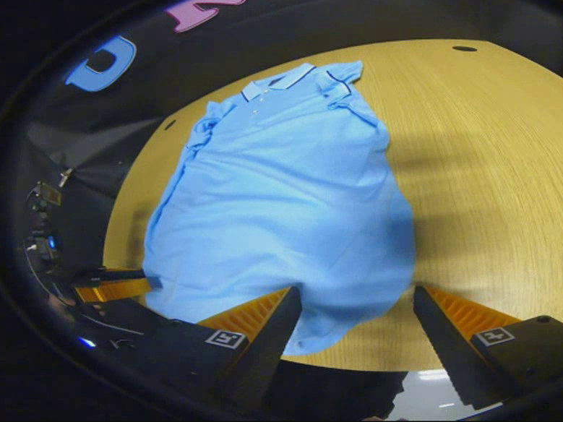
**Question:** Check whether point (172, 252) lies at a greater depth than point (267, 328).
**Answer:** yes

**Question:** What's the camera's distance to point (361, 105)?
**Answer:** 26.7 cm

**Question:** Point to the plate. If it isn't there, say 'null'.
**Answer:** null

**Question:** Where in the image can you see the shirt? If it isn't there, say 'null'.
**Answer:** (281, 202)

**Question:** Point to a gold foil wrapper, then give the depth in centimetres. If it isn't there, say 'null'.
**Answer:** null

